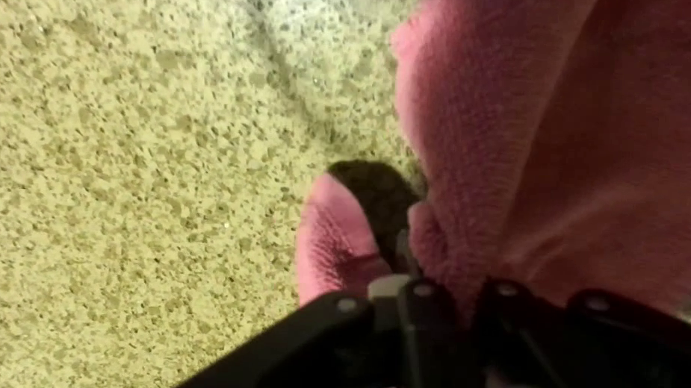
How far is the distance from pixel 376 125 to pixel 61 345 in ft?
0.79

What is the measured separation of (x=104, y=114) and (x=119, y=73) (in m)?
0.02

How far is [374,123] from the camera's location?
252 millimetres

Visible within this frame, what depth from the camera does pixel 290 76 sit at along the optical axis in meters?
0.25

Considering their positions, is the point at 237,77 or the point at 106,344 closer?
the point at 237,77

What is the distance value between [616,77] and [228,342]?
0.24m

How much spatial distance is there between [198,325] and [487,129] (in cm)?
22.5

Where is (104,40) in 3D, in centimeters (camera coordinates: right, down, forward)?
(-11.0, -7.0, 25.3)

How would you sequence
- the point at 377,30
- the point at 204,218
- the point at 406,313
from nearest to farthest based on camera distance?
the point at 406,313, the point at 377,30, the point at 204,218

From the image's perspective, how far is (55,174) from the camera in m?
0.28

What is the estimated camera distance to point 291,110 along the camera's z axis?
10.02 inches

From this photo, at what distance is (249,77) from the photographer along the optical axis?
0.823 ft

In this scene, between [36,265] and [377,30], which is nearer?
[377,30]

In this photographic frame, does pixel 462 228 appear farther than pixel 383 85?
No

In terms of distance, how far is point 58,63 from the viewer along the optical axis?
0.854 feet

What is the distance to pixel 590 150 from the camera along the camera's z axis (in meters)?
0.22

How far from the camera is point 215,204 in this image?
27.9cm

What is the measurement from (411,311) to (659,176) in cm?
14.8

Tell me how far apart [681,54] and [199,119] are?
0.20 m

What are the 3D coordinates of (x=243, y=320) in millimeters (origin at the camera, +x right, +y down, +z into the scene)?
(-58, 72, 306)

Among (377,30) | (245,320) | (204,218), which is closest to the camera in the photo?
(377,30)

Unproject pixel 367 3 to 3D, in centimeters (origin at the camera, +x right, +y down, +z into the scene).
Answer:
(0.9, -7.9, 23.2)

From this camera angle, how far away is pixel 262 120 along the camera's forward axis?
258 millimetres
